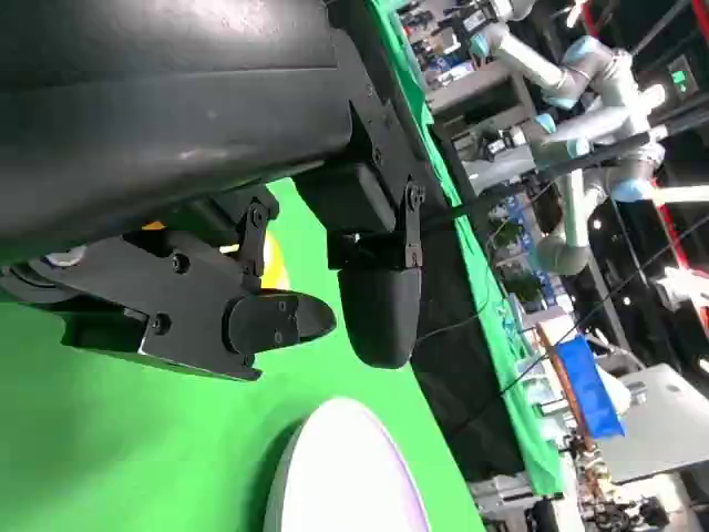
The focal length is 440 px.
nearest to cam (the plate at pixel (345,470)|point (678,440)): the plate at pixel (345,470)
point (613,178) z-depth: 66 inches
camera-to-point (322,338) distance: 14 inches
measured depth of point (633,500): 192 inches
nearer to lens (point (542,42) / point (382,259)): point (382,259)
depth of point (96,436): 6 inches
